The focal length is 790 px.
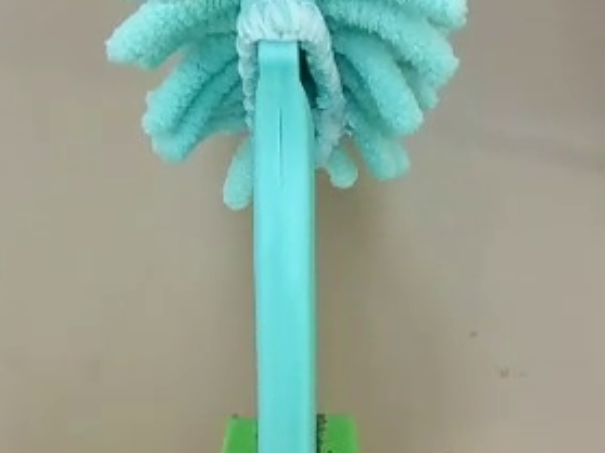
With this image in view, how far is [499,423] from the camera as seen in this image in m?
0.403

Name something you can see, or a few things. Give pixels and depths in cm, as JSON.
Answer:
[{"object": "flat handle", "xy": [285, 408], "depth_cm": 11.8}]

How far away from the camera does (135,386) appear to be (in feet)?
1.347

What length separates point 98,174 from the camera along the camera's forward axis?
41.7 centimetres

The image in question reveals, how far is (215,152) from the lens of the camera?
0.415 metres

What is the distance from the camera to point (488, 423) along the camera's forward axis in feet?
1.322

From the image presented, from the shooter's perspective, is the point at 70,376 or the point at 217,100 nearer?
the point at 217,100

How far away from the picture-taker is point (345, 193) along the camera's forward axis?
415 millimetres

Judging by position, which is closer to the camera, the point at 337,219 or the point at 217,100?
the point at 217,100

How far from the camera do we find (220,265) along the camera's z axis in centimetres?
41.2

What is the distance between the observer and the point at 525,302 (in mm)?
406

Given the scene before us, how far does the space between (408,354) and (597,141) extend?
155mm

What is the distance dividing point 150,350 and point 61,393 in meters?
0.057

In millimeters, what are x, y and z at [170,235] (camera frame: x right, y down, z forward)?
(-70, 5, 414)

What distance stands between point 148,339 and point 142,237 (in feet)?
0.181

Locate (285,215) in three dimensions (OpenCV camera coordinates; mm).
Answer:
(-3, -2, 117)

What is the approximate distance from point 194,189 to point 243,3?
30.6 centimetres
